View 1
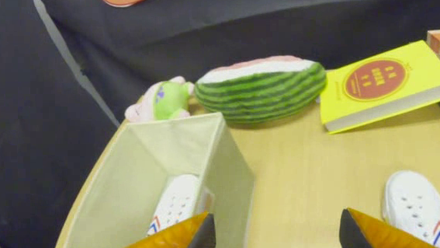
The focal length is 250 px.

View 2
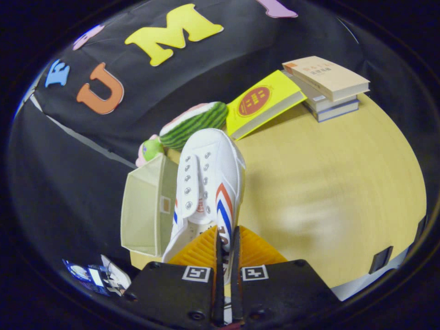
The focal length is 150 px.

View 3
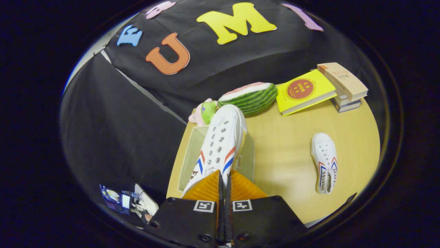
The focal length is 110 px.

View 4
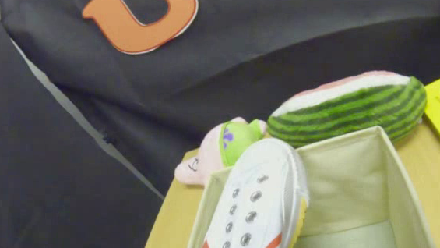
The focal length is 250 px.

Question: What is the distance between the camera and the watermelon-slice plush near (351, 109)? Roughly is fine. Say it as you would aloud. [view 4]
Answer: Thirty-four centimetres

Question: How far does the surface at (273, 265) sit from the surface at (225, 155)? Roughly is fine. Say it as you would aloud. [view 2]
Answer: Thirteen centimetres

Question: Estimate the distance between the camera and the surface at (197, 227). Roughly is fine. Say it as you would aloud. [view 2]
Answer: Thirteen centimetres

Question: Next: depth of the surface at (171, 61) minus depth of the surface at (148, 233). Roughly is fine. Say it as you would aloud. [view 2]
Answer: Six centimetres

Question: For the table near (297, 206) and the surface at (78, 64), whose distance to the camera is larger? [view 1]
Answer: The surface at (78, 64)

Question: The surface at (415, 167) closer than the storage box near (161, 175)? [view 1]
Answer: Yep

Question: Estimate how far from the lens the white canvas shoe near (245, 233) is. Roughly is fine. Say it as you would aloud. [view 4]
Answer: Fourteen centimetres

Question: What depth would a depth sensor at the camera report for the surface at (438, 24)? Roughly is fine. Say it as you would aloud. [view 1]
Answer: Forty-six centimetres

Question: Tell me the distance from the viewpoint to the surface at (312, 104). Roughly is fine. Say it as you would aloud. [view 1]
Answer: Fifty-five centimetres

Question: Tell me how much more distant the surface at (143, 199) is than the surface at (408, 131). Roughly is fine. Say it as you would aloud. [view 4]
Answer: Fifty-six centimetres

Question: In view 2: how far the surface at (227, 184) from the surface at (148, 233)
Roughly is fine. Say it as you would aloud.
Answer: Twenty-three centimetres

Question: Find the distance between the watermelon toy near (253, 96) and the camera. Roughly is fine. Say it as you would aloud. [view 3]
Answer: Forty-three centimetres

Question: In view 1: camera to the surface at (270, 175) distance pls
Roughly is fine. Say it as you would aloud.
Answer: Forty-four centimetres

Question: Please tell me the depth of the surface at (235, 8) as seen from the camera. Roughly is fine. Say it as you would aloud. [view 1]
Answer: Sixty-three centimetres

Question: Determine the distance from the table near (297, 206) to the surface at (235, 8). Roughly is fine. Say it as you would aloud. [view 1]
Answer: Fifty-nine centimetres

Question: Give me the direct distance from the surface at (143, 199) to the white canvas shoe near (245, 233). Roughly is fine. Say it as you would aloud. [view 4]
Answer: Eighty-six centimetres

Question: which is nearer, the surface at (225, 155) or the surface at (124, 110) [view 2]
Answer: The surface at (225, 155)

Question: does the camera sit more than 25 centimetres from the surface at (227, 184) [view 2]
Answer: Nope

